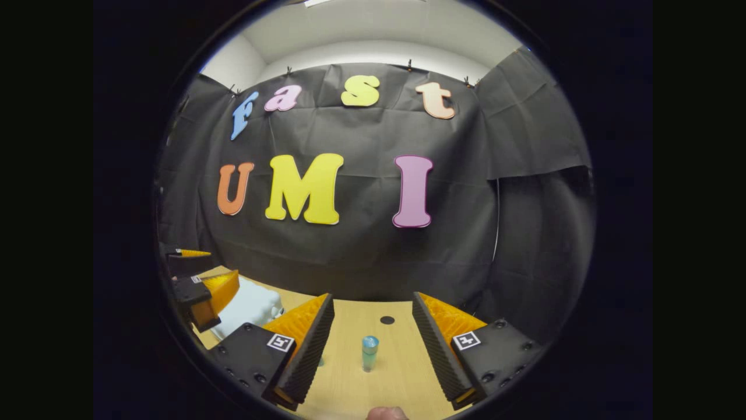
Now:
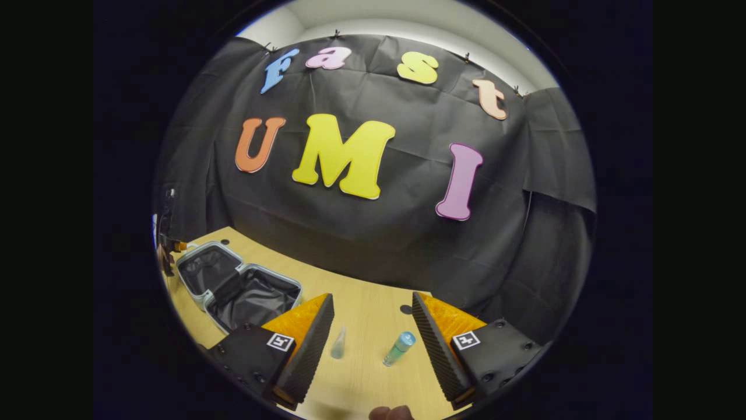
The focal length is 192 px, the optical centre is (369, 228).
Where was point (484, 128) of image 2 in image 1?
[431, 132]
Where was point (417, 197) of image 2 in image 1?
[373, 214]
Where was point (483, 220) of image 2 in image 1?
[449, 221]
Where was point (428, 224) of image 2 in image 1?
[389, 237]
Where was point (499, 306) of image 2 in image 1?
[492, 300]
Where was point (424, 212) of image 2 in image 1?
[383, 226]
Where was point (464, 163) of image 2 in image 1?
[413, 172]
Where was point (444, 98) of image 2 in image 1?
[388, 115]
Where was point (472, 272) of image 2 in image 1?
[451, 276]
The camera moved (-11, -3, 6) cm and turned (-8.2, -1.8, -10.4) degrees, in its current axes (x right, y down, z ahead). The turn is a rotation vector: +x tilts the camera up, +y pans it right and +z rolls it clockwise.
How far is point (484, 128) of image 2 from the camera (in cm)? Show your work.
Same point in image 1: (431, 132)
Lens distortion: too large to triangulate
Depth by eye ≈ 58.5 cm
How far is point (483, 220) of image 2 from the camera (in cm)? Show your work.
Same point in image 1: (449, 221)
Lens distortion: too large to triangulate
Depth by eye ≈ 69.2 cm
